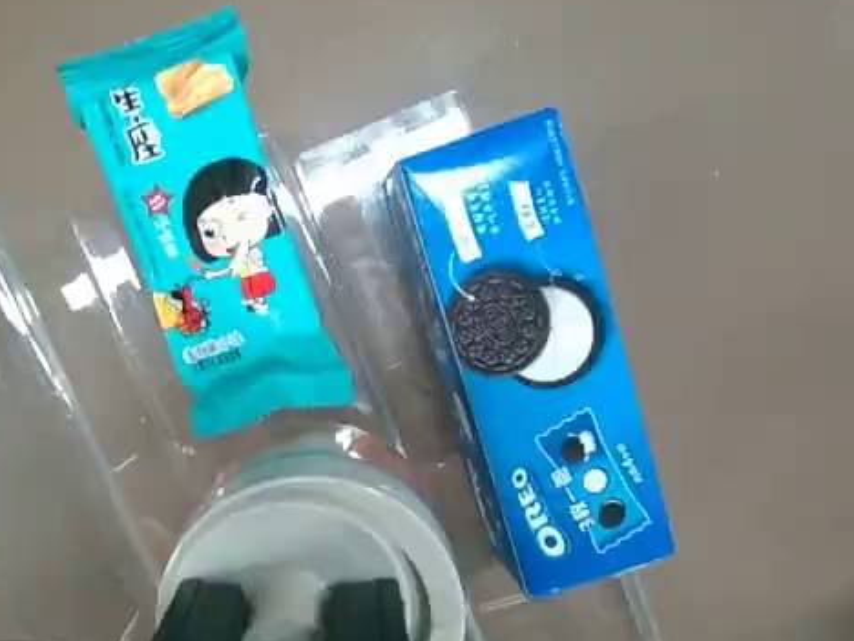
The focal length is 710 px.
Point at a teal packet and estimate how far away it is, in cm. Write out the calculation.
Pixel: (159, 103)
Edges: (147, 39), (271, 411)
Apparent size = sqrt((271 - 147)^2 + (411 - 39)^2) = 392 px
True size ≈ 11.9 cm
Depth = focal length * true size / apparent size = 710 * 11.9 / 392 = 21.6 cm
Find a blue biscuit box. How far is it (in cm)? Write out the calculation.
Pixel: (524, 335)
Edges: (467, 137), (598, 578)
Apparent size = sqrt((598 - 467)^2 + (578 - 137)^2) = 460 px
True size ≈ 17.3 cm
Depth = focal length * true size / apparent size = 710 * 17.3 / 460 = 26.7 cm
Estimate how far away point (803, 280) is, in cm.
34.4
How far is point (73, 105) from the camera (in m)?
0.21
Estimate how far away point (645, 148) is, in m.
0.33
